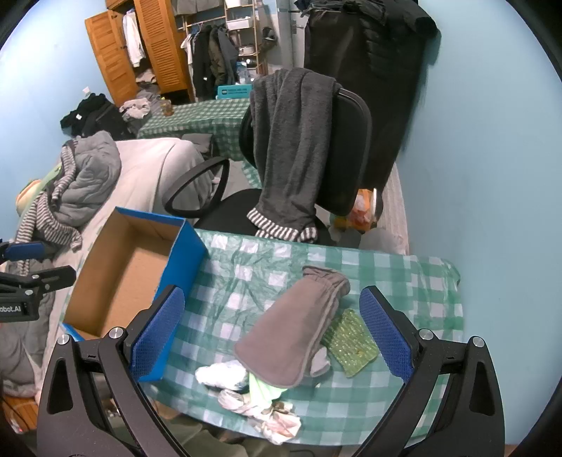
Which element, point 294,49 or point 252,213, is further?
point 294,49

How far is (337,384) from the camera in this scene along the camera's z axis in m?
0.290

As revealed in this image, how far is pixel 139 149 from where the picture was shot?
3.965ft

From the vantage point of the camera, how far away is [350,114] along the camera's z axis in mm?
469

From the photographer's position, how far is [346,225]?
92.9 cm

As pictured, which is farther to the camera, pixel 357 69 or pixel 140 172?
pixel 140 172

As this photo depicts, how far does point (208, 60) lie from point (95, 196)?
1693 mm

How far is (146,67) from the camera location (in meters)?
1.793

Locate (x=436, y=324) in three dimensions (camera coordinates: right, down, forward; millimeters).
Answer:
(332, 196, 312)

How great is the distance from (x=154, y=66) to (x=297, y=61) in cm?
175.9

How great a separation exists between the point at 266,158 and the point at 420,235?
0.608 m

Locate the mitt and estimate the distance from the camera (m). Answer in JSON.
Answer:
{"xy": [295, 330], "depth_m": 0.286}

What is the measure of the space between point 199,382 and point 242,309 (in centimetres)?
16.2

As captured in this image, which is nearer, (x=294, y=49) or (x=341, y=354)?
(x=341, y=354)

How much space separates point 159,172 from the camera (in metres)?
1.050

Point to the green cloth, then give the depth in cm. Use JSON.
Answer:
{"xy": [351, 345], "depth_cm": 31.6}

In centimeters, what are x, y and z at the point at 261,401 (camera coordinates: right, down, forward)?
(-1.5, 26.7, 25.4)

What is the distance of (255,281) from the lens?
41.4cm

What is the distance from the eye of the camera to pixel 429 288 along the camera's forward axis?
1.174 ft
